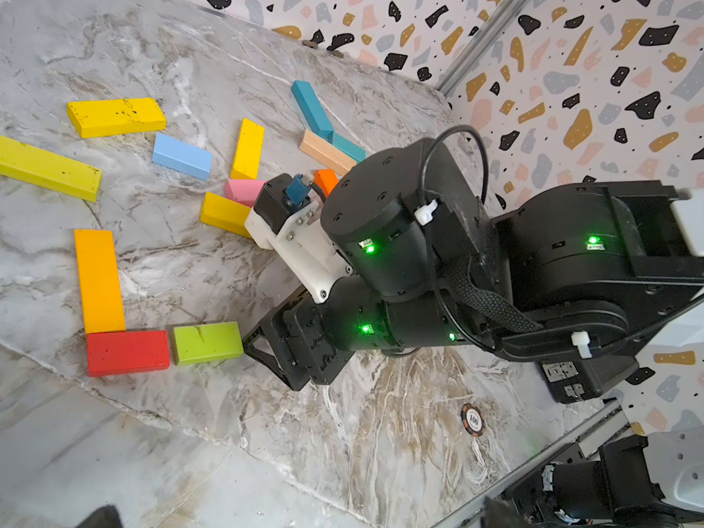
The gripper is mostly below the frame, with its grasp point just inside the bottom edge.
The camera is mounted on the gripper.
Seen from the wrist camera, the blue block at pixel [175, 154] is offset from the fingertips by 13.3 cm left.
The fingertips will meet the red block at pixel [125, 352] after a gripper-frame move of 13.9 cm left, 6.6 cm down and 18.5 cm forward.
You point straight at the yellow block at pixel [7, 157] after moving 24.7 cm left and 6.3 cm up.
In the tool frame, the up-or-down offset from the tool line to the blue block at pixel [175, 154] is 5.9 cm up.
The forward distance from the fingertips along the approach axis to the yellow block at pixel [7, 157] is 26.8 cm.
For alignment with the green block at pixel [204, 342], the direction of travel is left.
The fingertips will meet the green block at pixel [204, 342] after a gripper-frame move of 8.6 cm left, 7.8 cm down and 21.8 cm forward.
